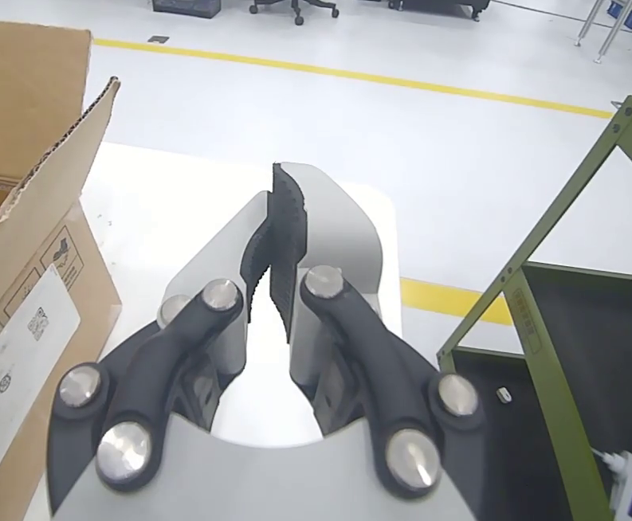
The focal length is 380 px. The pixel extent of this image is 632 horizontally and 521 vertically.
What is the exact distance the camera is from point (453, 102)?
199.8 centimetres

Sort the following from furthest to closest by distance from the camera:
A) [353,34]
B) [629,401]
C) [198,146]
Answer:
[353,34] → [198,146] → [629,401]

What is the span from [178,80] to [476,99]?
5.321ft

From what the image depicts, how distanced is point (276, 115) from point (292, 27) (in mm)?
1160

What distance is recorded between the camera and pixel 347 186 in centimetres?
55.0

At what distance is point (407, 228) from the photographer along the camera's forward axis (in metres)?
1.377

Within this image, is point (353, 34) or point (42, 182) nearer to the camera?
point (42, 182)

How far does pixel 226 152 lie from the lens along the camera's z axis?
1.513 meters

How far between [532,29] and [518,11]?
0.449 m

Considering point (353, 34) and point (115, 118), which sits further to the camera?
point (353, 34)

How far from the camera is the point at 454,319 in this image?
3.831 feet

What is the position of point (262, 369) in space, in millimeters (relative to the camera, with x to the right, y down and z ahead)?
(-53, 102, 376)

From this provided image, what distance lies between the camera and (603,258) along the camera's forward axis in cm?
140.3

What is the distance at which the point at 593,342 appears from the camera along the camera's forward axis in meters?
0.658

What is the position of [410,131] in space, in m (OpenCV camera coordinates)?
(0.439, -0.598, 1.776)

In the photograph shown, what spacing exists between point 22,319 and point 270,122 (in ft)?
5.261

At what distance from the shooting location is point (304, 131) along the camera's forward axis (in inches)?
66.13

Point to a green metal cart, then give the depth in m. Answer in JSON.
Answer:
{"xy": [579, 233], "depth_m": 1.468}
